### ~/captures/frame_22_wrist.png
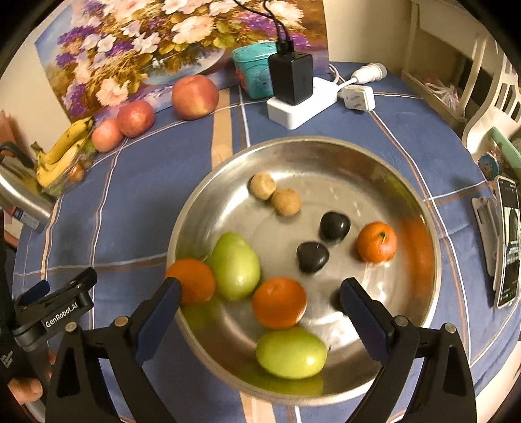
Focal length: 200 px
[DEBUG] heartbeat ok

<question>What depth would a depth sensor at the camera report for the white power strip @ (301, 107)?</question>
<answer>0.218 meters.</answer>
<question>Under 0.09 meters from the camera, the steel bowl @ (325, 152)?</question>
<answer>Nope.</answer>
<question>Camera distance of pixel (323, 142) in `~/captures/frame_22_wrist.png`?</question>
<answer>0.180 meters.</answer>
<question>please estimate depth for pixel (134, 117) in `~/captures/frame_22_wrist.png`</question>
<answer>0.261 meters.</answer>
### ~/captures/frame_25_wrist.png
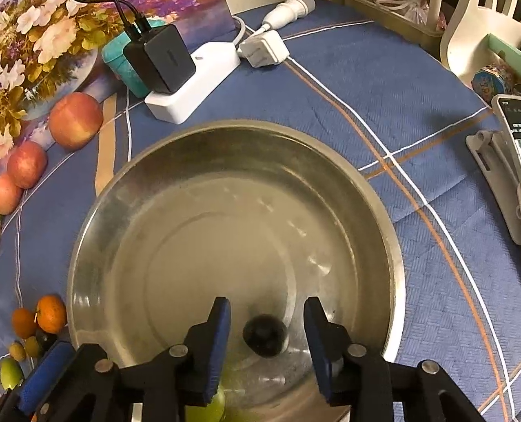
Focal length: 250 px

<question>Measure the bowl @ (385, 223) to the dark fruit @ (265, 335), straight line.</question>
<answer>0.090 meters.</answer>
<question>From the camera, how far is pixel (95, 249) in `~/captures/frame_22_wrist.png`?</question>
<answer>0.208 meters.</answer>
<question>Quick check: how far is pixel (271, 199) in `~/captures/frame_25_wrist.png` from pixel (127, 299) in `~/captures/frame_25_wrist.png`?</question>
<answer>0.136 meters.</answer>
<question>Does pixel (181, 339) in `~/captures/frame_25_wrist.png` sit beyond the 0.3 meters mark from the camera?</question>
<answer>Nope.</answer>
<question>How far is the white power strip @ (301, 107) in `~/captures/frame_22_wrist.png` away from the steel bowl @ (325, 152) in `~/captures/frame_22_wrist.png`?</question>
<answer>0.084 meters.</answer>
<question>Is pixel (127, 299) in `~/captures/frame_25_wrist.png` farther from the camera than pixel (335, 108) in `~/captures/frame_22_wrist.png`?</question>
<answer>Nope.</answer>
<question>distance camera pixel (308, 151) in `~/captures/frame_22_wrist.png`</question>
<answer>0.188 meters.</answer>
